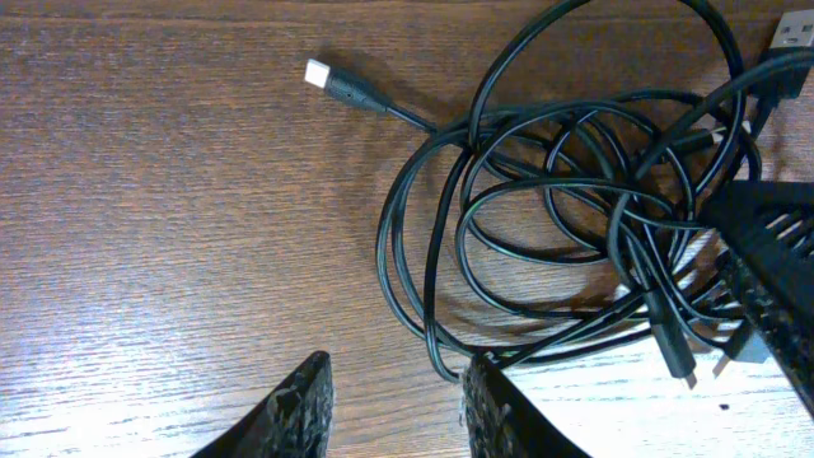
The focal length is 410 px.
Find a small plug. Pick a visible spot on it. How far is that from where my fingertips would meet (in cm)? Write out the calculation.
Where the fingertips would meet: at (403, 375), depth ≈ 9.5 cm
Small plug: at (337, 82), depth ≈ 13.4 cm
Ahead = object depth − fingertip depth = 13.4 − 9.5 = 3.9 cm
Right of the fingertips ≈ -2.2 cm
Down from the fingertips ≈ -8.1 cm
Distance = √(ahead² + right² + down²) = √(3.9² + (-2.2)² + (-8.1)²) = 9.3 cm
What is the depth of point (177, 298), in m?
0.154
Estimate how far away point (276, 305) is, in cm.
15.9
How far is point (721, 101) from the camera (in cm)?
13.8
